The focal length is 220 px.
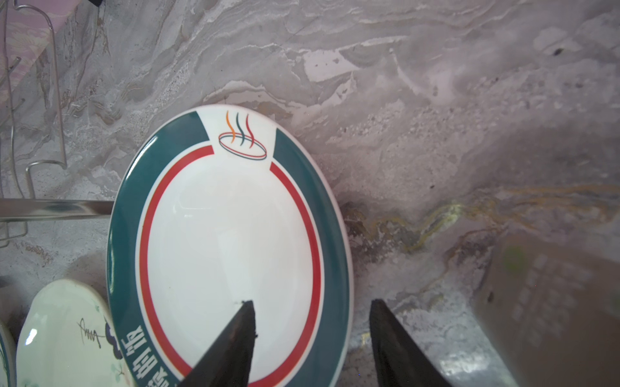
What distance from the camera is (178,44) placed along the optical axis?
0.633 feet

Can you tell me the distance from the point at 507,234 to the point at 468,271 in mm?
24

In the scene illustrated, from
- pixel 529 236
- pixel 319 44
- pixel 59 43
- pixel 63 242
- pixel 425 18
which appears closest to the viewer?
pixel 529 236

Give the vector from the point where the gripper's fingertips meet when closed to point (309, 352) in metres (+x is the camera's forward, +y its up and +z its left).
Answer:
(0.027, -0.035, 0.000)

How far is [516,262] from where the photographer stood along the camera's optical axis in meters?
0.098

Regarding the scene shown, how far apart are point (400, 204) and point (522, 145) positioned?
0.198 feet

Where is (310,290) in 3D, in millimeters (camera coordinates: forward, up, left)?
(128, -56, 1)

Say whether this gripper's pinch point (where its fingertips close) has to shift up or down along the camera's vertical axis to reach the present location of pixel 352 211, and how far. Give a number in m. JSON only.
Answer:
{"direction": "up", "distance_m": 0.038}

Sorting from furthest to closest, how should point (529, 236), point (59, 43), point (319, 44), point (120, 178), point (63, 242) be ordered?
point (59, 43), point (63, 242), point (120, 178), point (319, 44), point (529, 236)

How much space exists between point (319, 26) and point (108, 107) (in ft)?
0.768

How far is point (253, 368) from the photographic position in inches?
5.65

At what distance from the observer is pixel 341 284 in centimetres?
10.9

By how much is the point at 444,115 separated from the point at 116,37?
318mm

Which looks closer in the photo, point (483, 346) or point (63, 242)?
point (483, 346)

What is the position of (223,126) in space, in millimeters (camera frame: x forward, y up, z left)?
(148, 40, 60)

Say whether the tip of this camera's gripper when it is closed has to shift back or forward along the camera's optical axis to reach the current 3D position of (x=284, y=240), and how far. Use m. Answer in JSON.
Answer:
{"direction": "forward", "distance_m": 0.048}

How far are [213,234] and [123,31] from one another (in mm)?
227

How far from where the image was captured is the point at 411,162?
12.0 centimetres

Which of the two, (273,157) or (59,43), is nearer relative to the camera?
(273,157)

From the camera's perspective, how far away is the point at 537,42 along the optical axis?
0.336 ft

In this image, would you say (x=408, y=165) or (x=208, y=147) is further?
(x=208, y=147)

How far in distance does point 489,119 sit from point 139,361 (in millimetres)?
277

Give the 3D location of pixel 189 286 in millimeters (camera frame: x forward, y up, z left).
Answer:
(175, -74, 98)

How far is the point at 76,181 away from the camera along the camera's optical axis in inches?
9.64

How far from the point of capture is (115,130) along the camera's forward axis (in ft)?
0.728

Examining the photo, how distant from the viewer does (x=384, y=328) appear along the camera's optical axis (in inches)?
3.03

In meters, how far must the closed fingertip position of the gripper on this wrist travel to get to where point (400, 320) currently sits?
0.058
